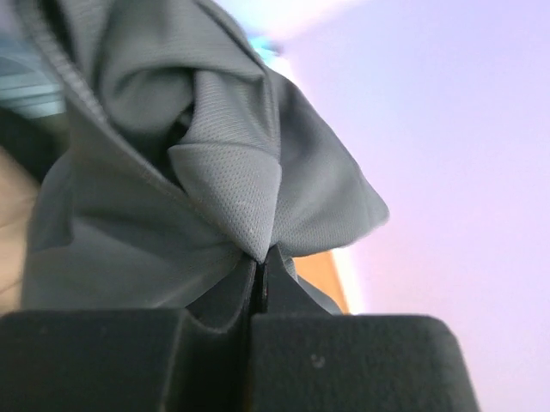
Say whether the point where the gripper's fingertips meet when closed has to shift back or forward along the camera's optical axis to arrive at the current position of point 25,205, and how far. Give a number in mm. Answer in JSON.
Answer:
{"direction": "forward", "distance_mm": 114}

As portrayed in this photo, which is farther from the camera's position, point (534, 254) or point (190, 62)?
point (534, 254)

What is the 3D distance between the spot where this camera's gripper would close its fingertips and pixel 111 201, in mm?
72

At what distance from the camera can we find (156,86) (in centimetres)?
13.2

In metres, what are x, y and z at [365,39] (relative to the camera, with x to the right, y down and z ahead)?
(0.146, -0.281, 0.551)

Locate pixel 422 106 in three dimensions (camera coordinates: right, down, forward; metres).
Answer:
(0.235, -0.169, 0.542)

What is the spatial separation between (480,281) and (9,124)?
0.70 meters

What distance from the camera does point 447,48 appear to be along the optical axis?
19.25 inches

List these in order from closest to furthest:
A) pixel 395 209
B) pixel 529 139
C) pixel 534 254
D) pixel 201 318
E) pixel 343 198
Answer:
pixel 201 318, pixel 343 198, pixel 529 139, pixel 534 254, pixel 395 209

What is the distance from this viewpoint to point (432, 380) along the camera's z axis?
0.094 ft

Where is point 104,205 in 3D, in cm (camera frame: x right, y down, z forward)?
(-7.9, -0.2, 15.4)

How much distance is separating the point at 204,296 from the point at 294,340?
0.205ft

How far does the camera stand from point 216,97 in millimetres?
127

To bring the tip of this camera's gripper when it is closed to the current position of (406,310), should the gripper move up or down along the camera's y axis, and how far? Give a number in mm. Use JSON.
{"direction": "down", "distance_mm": 199}

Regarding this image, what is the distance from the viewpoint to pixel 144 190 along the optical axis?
14.1 centimetres

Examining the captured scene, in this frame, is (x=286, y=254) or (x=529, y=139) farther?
(x=529, y=139)

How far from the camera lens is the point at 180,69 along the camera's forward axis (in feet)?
0.43

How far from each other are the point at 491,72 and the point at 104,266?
541 mm

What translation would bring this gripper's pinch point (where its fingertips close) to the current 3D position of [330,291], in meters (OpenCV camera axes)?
(0.120, 0.156, 0.572)

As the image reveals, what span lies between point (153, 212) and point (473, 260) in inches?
24.05

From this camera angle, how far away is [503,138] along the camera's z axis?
493 mm

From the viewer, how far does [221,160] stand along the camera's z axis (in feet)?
0.39

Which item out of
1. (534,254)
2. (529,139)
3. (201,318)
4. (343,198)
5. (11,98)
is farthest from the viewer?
(534,254)

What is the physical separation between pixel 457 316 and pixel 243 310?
2.331 ft

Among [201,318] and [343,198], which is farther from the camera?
[343,198]

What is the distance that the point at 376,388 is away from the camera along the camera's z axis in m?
0.03

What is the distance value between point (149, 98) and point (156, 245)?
63 millimetres
